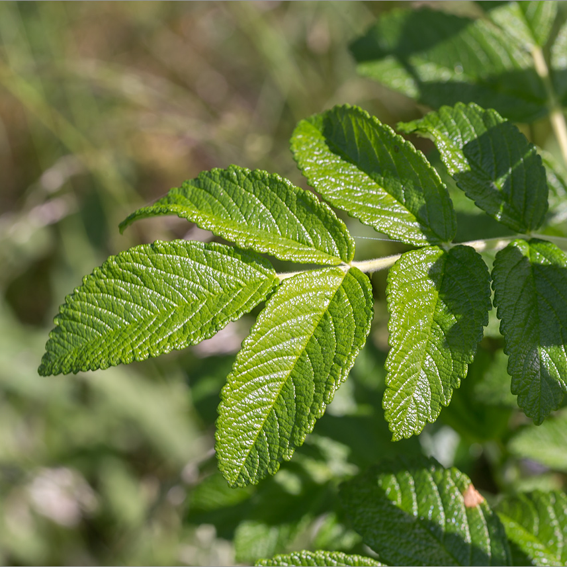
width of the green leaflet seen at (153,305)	1.7cm
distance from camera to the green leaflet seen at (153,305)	15.0cm
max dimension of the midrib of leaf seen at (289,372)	3.5cm
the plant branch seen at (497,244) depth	16.2cm
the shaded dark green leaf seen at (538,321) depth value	15.0cm
